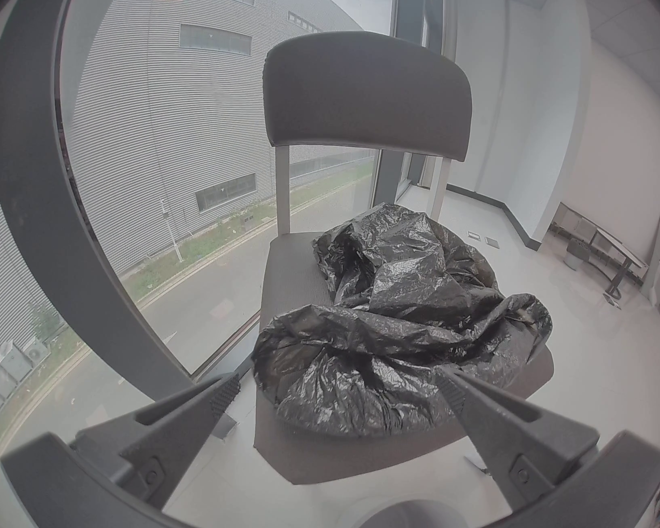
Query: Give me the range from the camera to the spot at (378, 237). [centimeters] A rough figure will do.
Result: 24cm.
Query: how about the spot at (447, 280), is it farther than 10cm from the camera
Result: Yes.
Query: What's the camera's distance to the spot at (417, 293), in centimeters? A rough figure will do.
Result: The depth is 18cm.
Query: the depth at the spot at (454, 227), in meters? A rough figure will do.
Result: About 1.57m.
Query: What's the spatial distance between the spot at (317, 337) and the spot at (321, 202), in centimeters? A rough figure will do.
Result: Close to 79cm.
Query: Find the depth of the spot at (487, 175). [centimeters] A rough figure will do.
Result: Estimated at 232cm.
